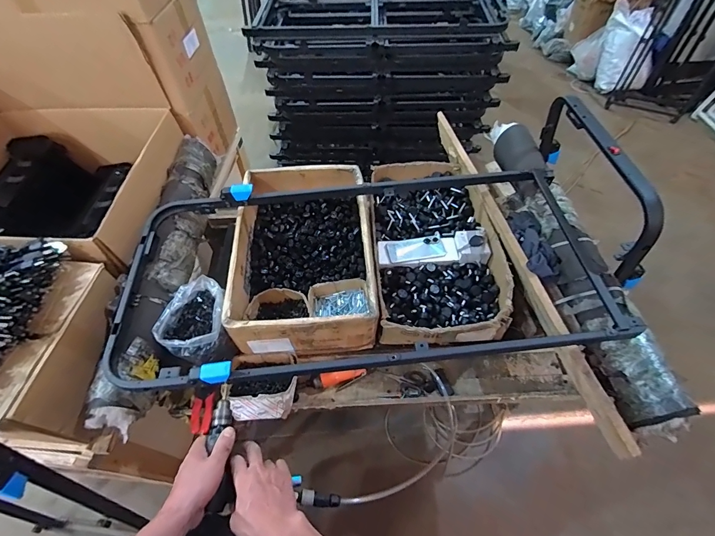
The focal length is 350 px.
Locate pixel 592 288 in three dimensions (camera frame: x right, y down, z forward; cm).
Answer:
(54.0, 4.7, 81.5)

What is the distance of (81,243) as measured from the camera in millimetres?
804

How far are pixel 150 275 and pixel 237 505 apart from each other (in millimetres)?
567

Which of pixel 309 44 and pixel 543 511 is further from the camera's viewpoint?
pixel 309 44

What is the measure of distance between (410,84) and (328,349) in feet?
4.258

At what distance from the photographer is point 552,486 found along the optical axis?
1262 millimetres

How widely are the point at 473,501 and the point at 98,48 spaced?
6.618 ft

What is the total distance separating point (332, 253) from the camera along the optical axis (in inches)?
41.28

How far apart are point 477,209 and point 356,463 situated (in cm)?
110.2

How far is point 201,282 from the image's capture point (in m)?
0.875

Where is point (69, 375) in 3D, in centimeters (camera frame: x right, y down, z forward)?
(-59.6, 22.3, 73.2)

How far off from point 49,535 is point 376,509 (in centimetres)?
119.2

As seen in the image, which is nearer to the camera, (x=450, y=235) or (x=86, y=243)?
(x=86, y=243)

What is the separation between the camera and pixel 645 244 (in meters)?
0.763

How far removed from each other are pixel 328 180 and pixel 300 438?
3.509 feet

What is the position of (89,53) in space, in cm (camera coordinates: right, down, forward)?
(-80.5, -64.4, 106.6)

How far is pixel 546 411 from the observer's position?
1601 mm

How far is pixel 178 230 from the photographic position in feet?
3.045

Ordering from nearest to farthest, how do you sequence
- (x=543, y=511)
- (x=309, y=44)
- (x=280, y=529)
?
(x=280, y=529) → (x=543, y=511) → (x=309, y=44)

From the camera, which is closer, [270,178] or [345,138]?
[270,178]

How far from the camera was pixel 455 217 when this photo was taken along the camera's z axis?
1121 mm

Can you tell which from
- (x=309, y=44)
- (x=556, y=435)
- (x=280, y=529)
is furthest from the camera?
(x=309, y=44)

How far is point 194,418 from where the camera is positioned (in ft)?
2.782
